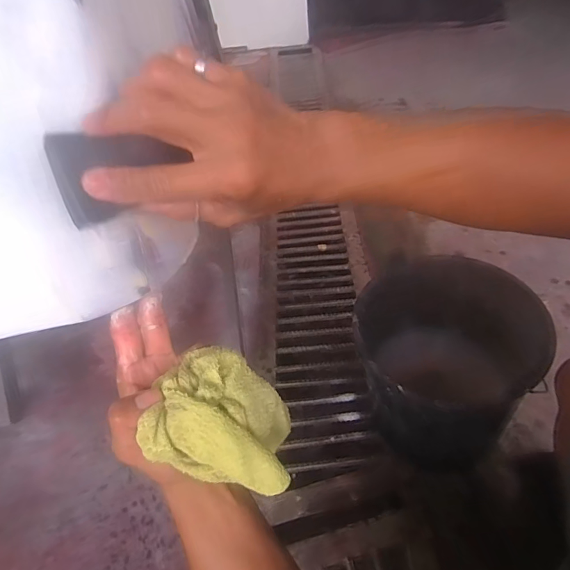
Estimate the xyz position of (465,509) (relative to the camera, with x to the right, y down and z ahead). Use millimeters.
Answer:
(346, 430, 806)

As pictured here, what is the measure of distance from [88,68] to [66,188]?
0.236 ft

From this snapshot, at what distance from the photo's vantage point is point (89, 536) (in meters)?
0.80

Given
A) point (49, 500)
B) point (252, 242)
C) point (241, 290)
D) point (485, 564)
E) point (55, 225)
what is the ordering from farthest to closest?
point (252, 242)
point (241, 290)
point (49, 500)
point (485, 564)
point (55, 225)

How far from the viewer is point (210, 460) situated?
284mm

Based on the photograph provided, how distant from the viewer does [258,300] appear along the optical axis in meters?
1.13

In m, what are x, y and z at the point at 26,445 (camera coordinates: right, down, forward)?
(-0.568, 0.353, 0.935)

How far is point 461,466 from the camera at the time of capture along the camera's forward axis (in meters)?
0.85

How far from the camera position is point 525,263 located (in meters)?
1.12

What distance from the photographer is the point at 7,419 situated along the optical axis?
3.166ft

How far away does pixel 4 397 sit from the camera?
972 mm

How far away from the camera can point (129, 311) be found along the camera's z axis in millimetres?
336

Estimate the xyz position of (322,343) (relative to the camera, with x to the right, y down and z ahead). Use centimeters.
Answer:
(9.6, 14.6, 107.0)

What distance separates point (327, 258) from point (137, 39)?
102.1cm

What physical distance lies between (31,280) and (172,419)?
0.439 ft

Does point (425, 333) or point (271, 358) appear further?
point (271, 358)

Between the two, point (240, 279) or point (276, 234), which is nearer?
point (240, 279)

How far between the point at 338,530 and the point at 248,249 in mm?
830

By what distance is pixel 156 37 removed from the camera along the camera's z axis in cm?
34.3

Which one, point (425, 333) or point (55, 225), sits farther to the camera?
point (425, 333)

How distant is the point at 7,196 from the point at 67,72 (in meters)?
0.08

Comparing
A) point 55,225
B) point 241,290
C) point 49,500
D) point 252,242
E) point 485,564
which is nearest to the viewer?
point 55,225

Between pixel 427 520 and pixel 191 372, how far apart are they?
70.9 centimetres
